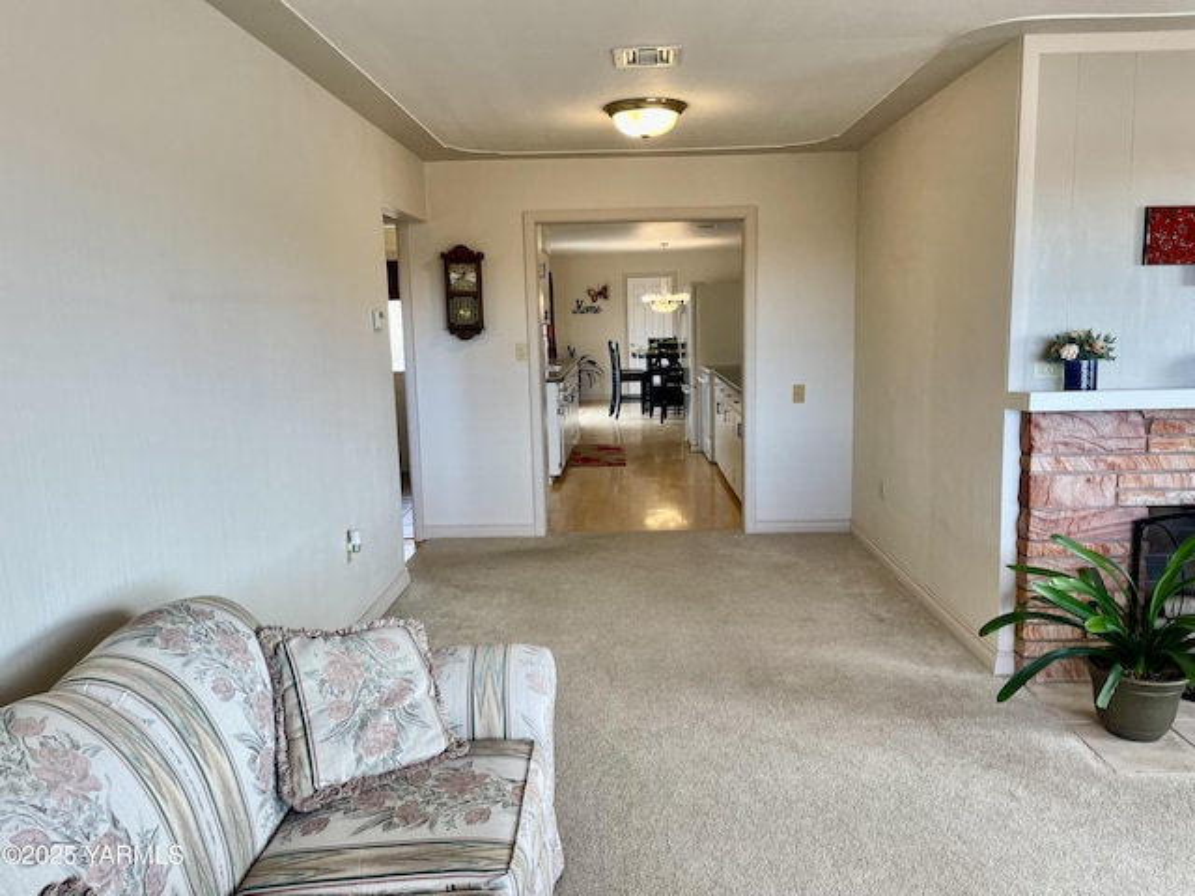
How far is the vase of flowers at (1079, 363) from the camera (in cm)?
303.5
